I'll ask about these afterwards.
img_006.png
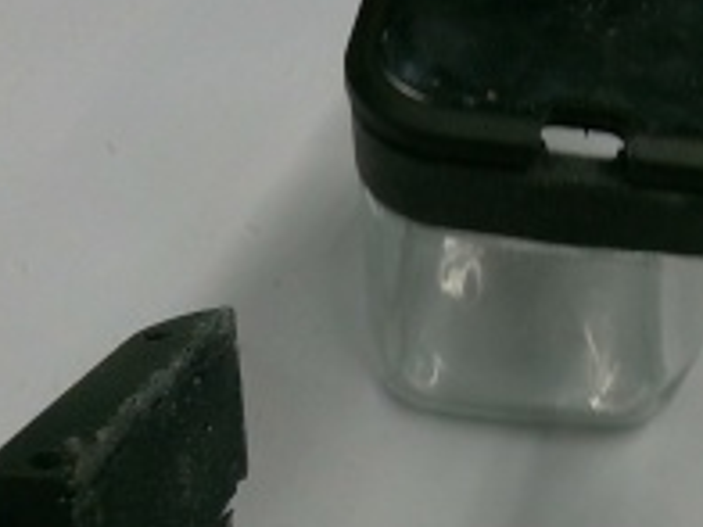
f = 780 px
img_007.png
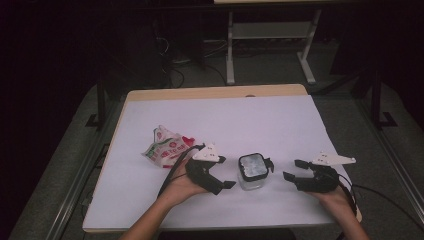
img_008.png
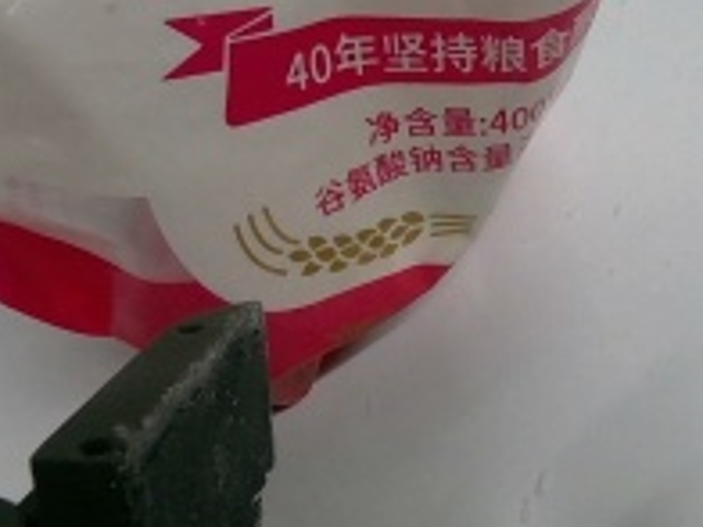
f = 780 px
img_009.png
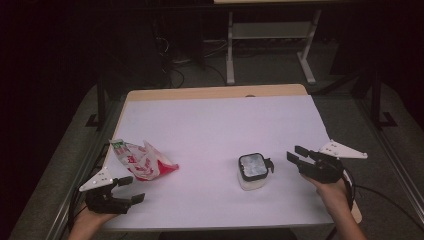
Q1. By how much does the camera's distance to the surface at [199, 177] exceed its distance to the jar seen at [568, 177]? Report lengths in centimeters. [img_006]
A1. 12.3 centimetres

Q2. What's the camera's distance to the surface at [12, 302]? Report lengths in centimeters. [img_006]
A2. 20.9 centimetres

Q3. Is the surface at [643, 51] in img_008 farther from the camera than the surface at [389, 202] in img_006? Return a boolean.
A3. true

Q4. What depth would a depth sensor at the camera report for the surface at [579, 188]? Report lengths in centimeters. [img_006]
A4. 11.1 centimetres

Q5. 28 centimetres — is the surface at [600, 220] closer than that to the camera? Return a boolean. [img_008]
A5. true

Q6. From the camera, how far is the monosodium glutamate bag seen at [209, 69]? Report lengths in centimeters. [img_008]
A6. 9.4 centimetres

